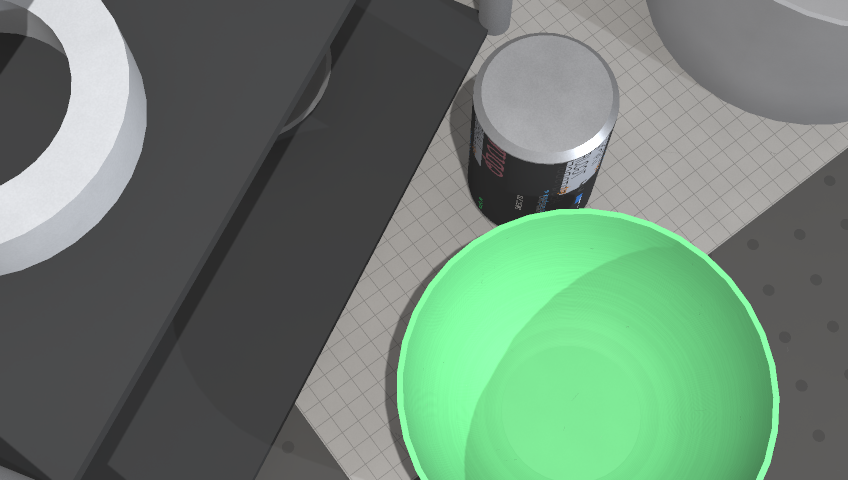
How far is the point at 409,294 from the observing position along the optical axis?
632 millimetres

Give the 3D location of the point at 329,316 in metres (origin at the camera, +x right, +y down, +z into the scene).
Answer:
(-0.053, 0.043, 0.622)

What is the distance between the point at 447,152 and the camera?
2.174 ft

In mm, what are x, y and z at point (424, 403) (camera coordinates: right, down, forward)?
(0, 85, 570)

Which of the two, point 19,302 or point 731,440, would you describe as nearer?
point 19,302

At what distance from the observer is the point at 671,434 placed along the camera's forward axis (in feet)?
1.946

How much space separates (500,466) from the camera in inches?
23.27

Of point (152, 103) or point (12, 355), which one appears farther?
point (152, 103)

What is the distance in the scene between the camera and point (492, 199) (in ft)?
2.009

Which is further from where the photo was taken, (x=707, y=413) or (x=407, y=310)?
(x=407, y=310)

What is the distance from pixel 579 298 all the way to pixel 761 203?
0.425 feet

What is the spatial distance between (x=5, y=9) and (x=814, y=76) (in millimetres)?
427

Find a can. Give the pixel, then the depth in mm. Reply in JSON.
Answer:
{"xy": [539, 126], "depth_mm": 546}

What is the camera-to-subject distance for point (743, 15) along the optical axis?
0.591m

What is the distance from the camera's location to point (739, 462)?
0.549 metres

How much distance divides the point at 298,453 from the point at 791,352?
281 mm

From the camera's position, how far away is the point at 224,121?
0.390 m

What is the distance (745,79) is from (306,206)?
266mm
